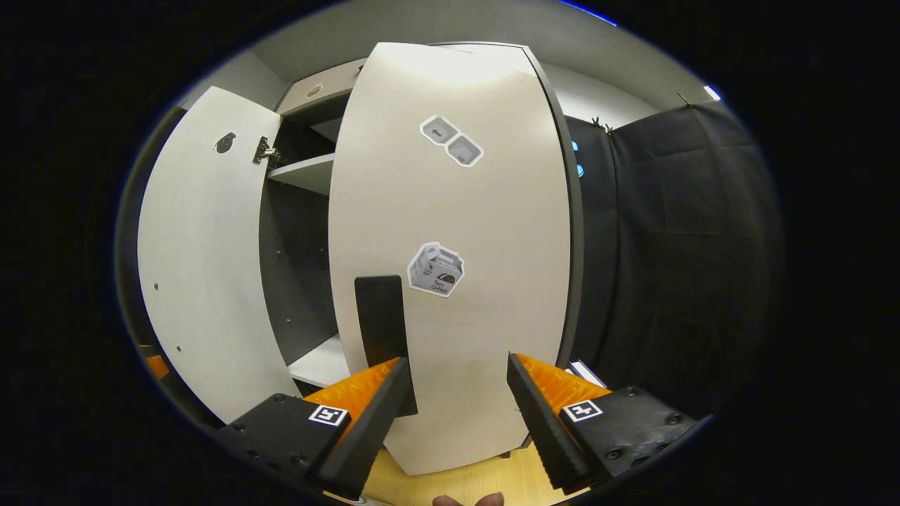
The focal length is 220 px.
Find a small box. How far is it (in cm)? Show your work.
Location: (436, 271)
Opposite edges: (413, 258), (457, 283)
Size in pixels = sqrt((457 - 413)^2 + (283 - 258)^2) = 51 px
Physical size: about 5.8 cm
Depth = focal length * physical size / size in pixels = 220 * 5.8 / 51 = 25.0 cm
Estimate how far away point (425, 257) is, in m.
0.247
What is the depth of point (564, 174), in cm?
24.3
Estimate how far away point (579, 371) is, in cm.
48.0
